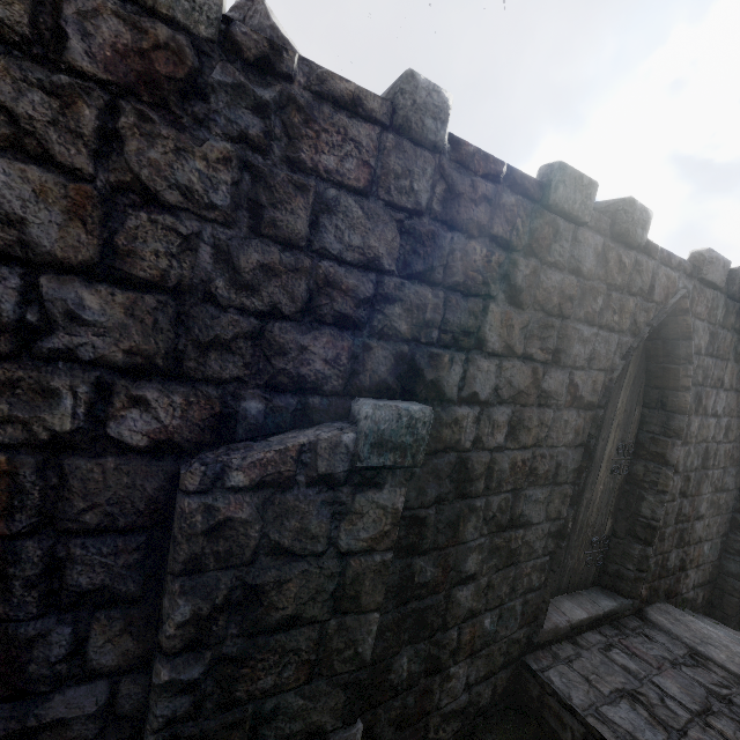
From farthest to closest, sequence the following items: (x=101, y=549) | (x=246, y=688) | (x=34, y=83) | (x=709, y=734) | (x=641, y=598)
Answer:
(x=641, y=598)
(x=709, y=734)
(x=246, y=688)
(x=101, y=549)
(x=34, y=83)

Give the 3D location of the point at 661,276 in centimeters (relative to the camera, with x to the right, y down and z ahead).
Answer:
(317, -101, 402)

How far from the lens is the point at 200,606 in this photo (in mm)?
1920

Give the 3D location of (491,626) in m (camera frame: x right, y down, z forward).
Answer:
(1.22, 2.57, 3.71)

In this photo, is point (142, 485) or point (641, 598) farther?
point (641, 598)

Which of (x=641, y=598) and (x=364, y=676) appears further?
(x=641, y=598)

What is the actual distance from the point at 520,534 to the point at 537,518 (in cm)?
25

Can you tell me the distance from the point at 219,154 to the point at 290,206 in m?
0.42

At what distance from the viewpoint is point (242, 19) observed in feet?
6.79

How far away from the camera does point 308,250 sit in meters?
2.15

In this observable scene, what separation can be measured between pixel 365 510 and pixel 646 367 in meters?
4.65

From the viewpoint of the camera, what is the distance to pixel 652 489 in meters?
5.04

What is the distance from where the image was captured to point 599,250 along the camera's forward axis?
341 centimetres

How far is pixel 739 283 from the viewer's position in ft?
16.0

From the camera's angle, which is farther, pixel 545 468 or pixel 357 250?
pixel 545 468

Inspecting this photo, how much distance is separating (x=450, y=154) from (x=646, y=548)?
5754 mm

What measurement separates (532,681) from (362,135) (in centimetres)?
543

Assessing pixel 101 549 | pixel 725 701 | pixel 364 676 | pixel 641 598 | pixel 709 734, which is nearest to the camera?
pixel 101 549

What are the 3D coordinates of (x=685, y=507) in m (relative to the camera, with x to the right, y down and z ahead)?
(4.71, 2.05, 5.53)

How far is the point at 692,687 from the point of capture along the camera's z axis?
13.5 feet

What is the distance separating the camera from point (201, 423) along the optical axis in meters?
2.03

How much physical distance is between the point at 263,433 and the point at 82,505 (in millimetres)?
911

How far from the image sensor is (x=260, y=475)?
1.95 meters
